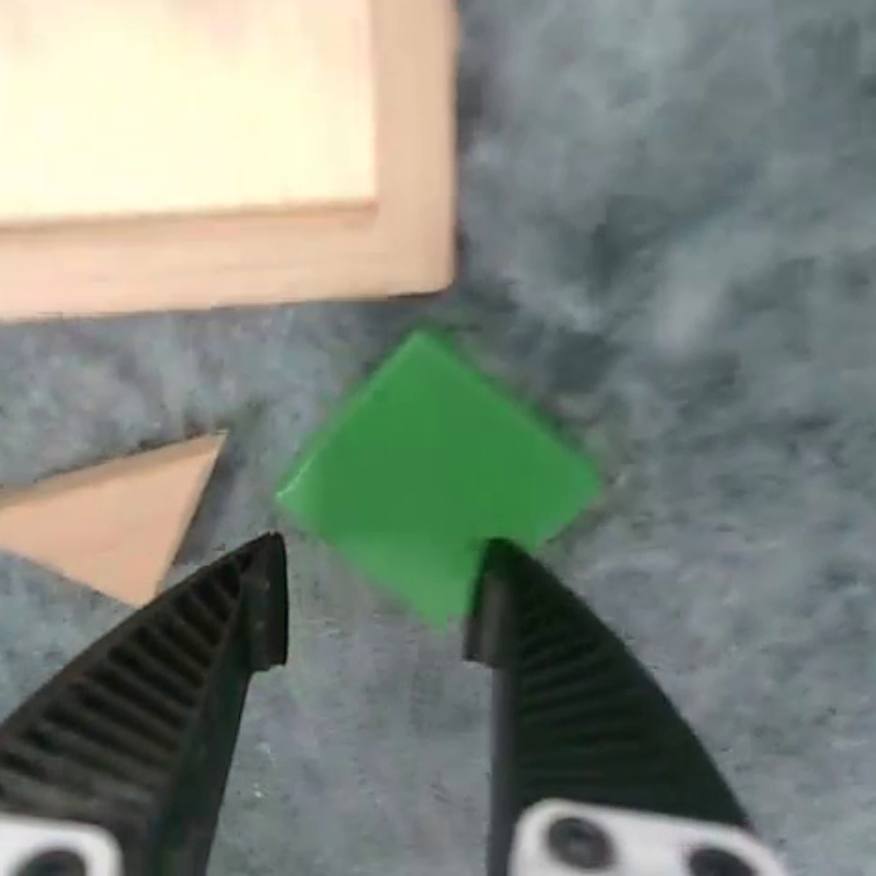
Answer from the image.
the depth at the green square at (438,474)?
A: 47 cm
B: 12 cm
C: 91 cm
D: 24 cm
B
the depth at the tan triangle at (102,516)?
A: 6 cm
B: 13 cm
B
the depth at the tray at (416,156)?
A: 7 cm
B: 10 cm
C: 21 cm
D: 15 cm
B
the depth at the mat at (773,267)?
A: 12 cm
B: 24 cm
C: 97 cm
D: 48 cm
A
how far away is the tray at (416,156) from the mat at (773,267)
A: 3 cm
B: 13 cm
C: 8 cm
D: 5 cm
D
